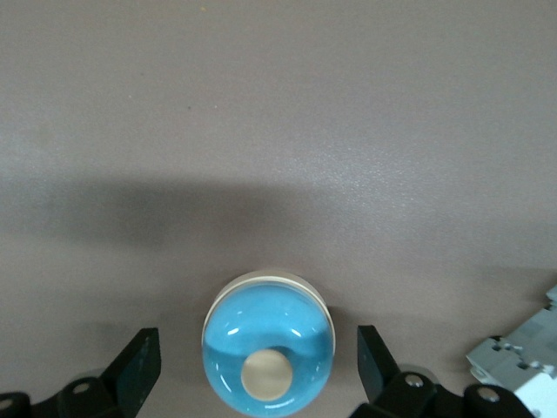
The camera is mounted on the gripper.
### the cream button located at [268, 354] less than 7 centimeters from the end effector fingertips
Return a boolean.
True

